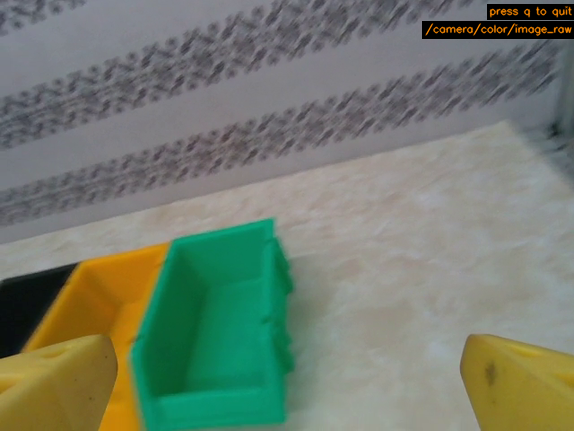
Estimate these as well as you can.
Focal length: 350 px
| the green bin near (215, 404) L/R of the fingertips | Left |
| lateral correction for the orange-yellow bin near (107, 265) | 0.202 meters to the left |
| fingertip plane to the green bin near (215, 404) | 0.113 meters |
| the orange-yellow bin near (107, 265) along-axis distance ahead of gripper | 0.267 meters |
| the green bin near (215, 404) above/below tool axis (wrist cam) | 0.173 meters down |
